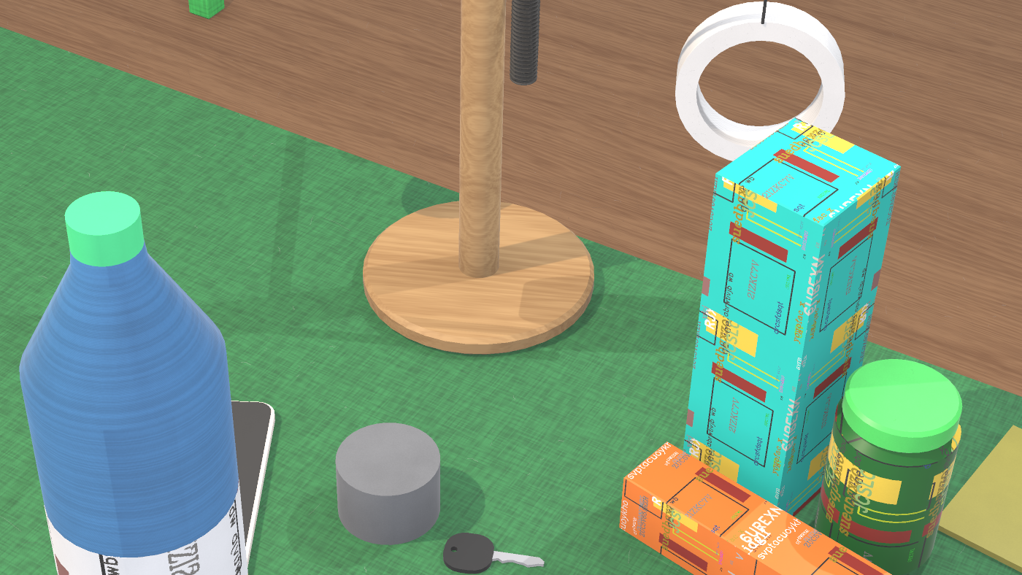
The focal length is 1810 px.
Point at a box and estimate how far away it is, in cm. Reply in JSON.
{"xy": [785, 306], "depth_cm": 93.2}
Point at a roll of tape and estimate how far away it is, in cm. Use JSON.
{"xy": [751, 28], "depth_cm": 106.2}
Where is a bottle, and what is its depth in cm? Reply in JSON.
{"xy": [131, 411], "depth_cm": 74.7}
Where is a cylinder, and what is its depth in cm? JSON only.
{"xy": [388, 483], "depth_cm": 99.8}
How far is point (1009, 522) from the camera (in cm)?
103.6
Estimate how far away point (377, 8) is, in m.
2.762
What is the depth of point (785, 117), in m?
2.553
